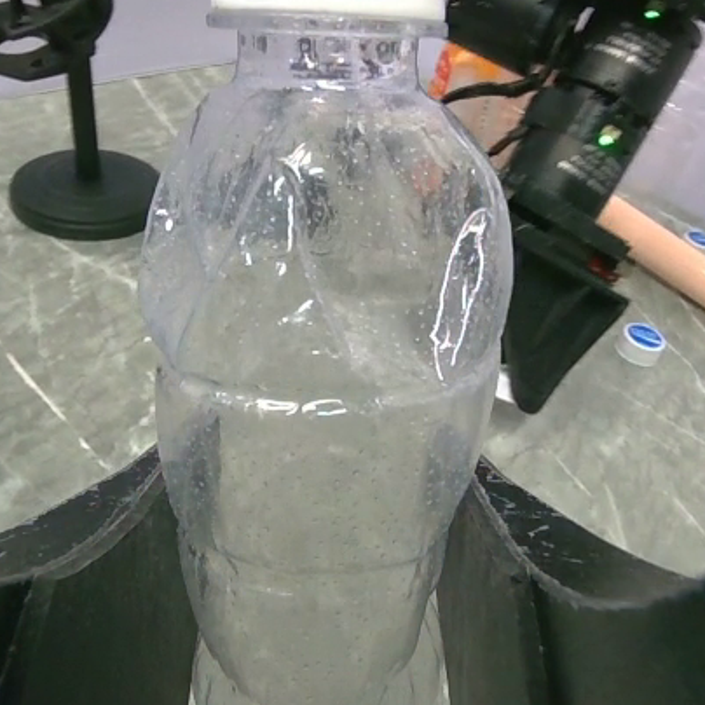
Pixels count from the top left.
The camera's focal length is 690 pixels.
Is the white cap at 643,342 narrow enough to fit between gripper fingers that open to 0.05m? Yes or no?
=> yes
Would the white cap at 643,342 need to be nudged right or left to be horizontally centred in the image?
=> left
